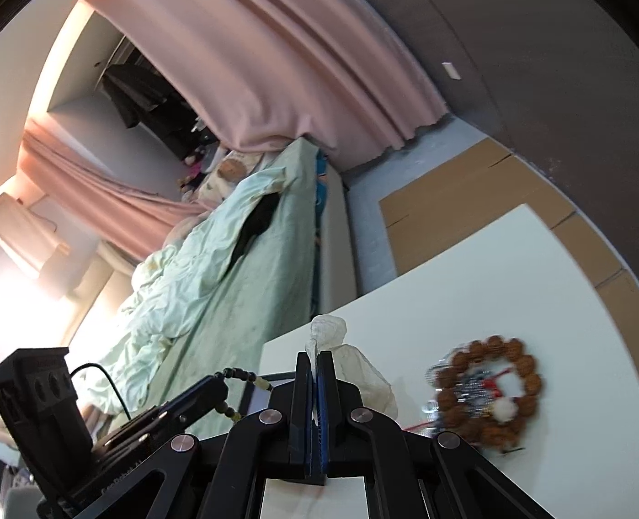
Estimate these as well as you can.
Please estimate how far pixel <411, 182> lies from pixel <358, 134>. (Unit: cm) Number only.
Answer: 45.4
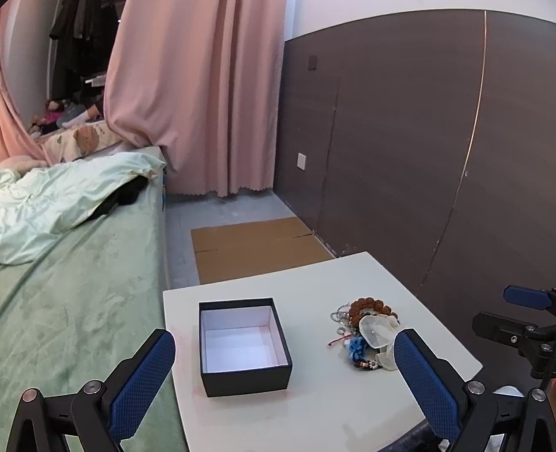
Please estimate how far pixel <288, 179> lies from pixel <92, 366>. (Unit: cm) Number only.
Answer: 163.2
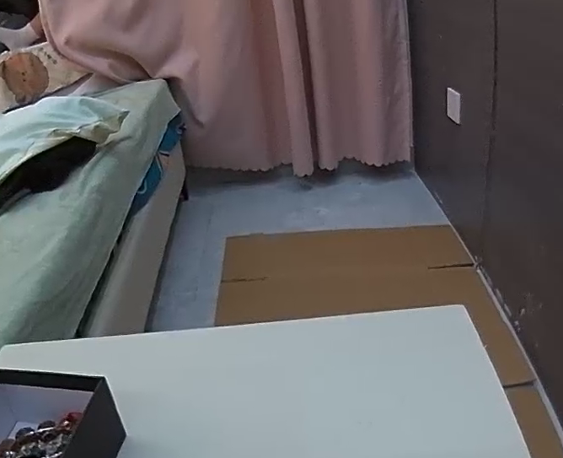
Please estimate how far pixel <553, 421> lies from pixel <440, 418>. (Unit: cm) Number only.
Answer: 68.5
